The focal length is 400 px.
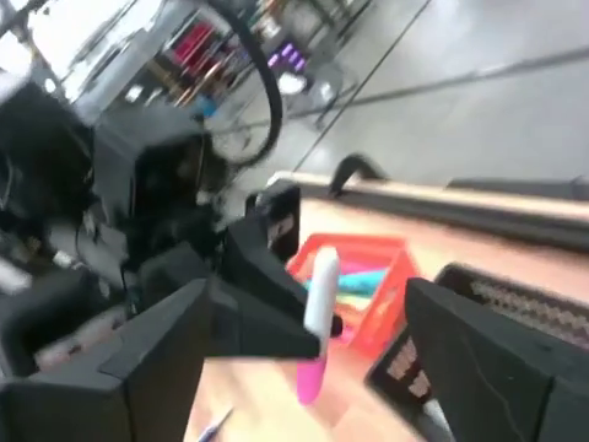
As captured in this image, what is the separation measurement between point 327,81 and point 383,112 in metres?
0.82

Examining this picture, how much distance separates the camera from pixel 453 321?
0.276ft

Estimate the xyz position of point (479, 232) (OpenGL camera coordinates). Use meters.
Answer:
(0.169, -0.011, -0.376)

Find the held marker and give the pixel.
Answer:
(318, 306)

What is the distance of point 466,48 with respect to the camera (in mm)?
2482

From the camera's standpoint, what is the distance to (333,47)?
440.9 centimetres

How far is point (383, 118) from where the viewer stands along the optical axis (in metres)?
2.66

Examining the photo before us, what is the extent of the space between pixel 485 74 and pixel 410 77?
67.6 centimetres

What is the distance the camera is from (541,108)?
1.71 meters

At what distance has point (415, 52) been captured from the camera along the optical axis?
2979 mm

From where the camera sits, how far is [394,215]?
484 millimetres

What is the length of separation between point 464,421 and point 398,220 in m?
0.40

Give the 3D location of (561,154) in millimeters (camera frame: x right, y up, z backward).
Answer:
(956, 240, -1485)

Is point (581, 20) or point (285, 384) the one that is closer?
point (285, 384)

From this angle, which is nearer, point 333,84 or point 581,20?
point 581,20

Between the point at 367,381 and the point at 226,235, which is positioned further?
the point at 367,381

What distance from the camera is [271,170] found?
3.48m

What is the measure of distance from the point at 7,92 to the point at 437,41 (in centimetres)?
311.0
